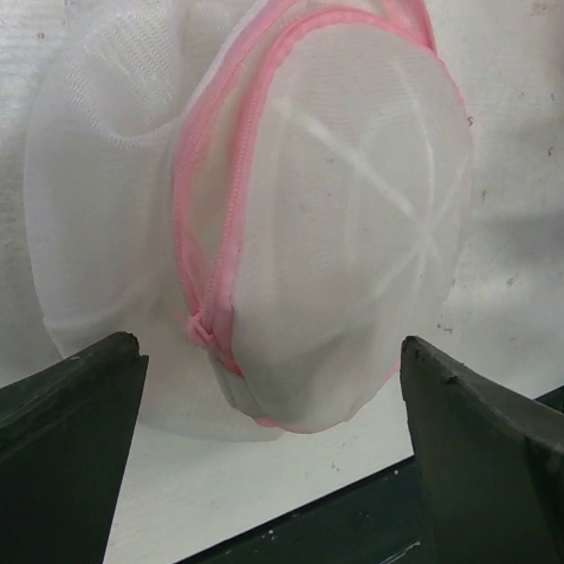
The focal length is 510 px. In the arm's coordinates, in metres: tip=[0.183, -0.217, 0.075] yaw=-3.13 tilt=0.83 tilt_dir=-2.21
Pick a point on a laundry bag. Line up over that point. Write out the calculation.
Laundry bag: pixel (248, 153)
Where the gripper would land: (268, 344)
Gap right in the image ≈ -0.009 m
Gap up in the image ≈ 0.053 m
Image right, in the arm's axes = (cos(yaw), sin(yaw)) = (cos(-3.13), sin(-3.13)) = (-1.000, -0.012)
Image up, in the arm's axes = (-sin(yaw), cos(yaw)) = (0.012, -1.000)
Move = gap right * image right + gap up * image up = -0.009 * (-1.000, -0.012) + 0.053 * (0.012, -1.000) = (0.010, -0.053) m
Goal = tip + move = (0.183, -0.217) + (0.010, -0.053) = (0.193, -0.270) m
Length of the move = sqrt(0.010^2 + (-0.053)^2) = 0.054 m
Lined up to begin with (within 0.02 m)? 0.054 >= 0.02, so no
